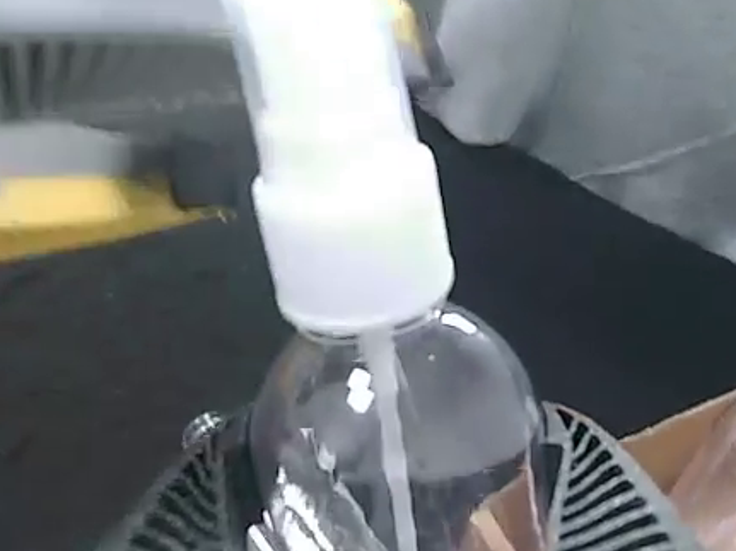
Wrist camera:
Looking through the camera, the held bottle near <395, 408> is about 0.098 m away.
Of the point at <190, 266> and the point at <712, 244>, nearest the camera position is the point at <190, 266>.
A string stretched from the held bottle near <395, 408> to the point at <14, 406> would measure 0.245 m.
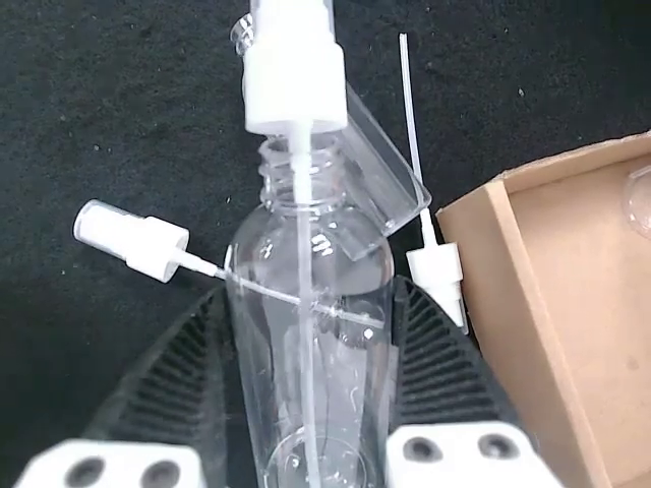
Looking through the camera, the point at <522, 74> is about 0.247 m away.
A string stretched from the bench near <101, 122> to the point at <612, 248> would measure 0.255 m.
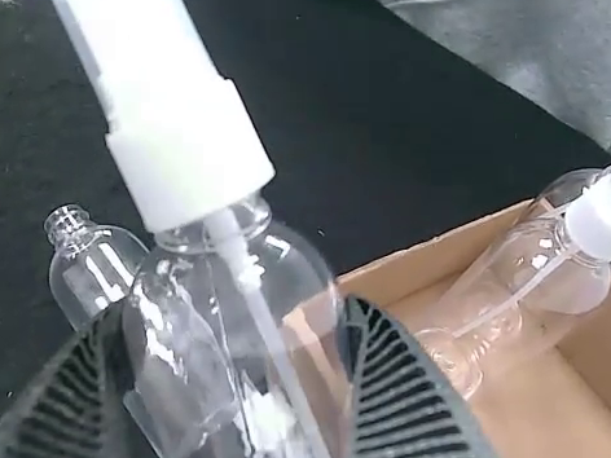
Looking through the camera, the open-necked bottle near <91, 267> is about 0.217 m away.
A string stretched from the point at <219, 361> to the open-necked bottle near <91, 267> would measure 0.133 m.
